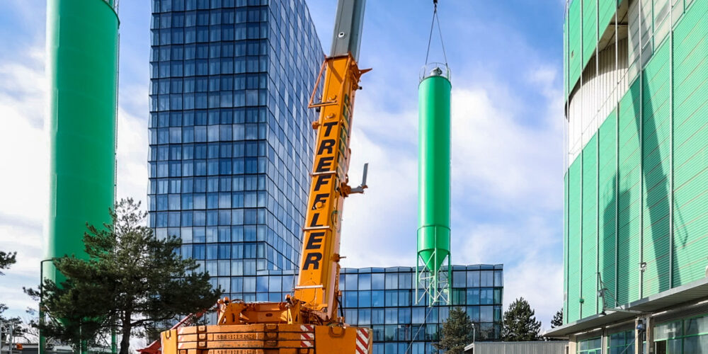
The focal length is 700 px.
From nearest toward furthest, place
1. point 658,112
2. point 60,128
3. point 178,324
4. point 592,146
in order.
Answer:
point 178,324, point 658,112, point 592,146, point 60,128

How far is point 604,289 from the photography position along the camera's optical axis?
91.7 feet

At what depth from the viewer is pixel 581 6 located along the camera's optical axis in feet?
117

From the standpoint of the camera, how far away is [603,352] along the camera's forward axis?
30375 mm

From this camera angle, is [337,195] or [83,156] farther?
[83,156]

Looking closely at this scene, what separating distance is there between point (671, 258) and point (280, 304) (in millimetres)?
13169

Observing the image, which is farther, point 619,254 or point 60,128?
point 60,128

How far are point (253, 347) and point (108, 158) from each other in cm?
3016

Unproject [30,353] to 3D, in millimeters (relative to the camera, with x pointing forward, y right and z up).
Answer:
(44000, -20284, -11062)

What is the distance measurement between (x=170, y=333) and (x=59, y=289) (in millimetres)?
21496

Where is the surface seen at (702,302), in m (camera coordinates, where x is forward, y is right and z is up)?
(19.97, 9.91, -3.57)

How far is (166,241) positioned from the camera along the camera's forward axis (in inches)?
1526

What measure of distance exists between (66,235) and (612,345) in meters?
29.7

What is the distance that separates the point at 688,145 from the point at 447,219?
52.8 feet

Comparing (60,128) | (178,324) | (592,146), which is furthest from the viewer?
(60,128)

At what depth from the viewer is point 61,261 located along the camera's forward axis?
35.9 m

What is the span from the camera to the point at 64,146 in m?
41.0

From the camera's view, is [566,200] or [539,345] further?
[539,345]

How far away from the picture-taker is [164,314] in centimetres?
3694

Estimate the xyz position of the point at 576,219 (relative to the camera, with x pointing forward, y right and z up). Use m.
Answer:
(36.84, 11.68, -2.25)

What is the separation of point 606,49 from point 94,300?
27.2 m

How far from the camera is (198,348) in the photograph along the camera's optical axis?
16328 millimetres

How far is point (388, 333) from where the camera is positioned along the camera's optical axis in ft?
245
